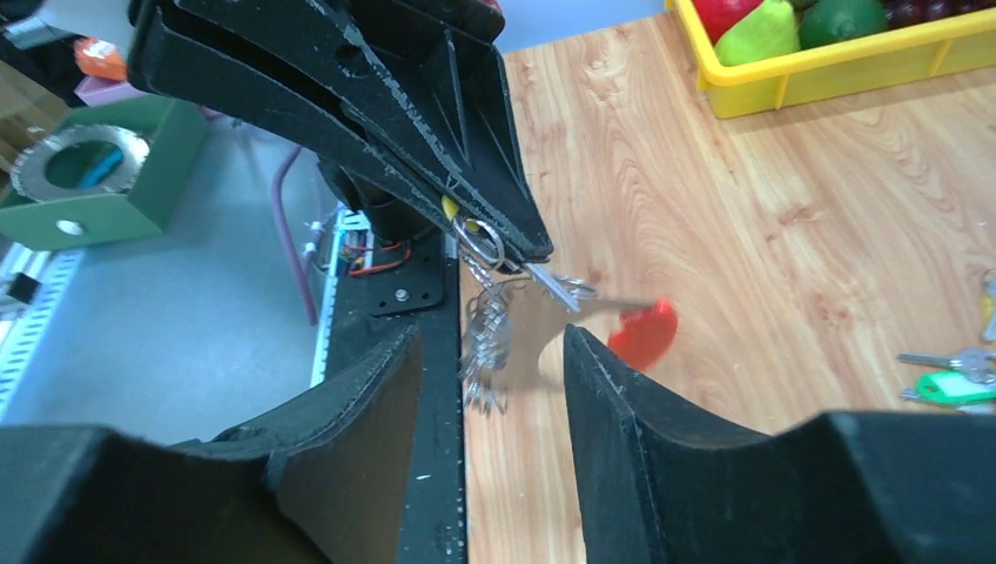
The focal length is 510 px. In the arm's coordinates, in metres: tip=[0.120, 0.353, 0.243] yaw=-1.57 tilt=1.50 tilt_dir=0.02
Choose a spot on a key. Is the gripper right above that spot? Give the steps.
Key: pixel (960, 361)
Spot straight below the gripper: (558, 503)
Gap right in the image ≈ 0.262 m
Gap up in the image ≈ 0.070 m
Image right, in the arm's axes = (cos(yaw), sin(yaw)) = (cos(-1.57), sin(-1.57)) = (0.001, -1.000)
Image up, in the arm's axes = (-sin(yaw), cos(yaw)) = (1.000, 0.001)
Move = gap right × image right + gap up × image up = 0.262 × (0.001, -1.000) + 0.070 × (1.000, 0.001) = (0.070, -0.262) m
New position = tip + move = (0.120, 0.353) + (0.070, -0.262) = (0.190, 0.091) m
Length of the move = √(0.070² + (-0.262)²) = 0.271 m
Lined up (within 0.02 m)? 0.271 ≥ 0.02, so no
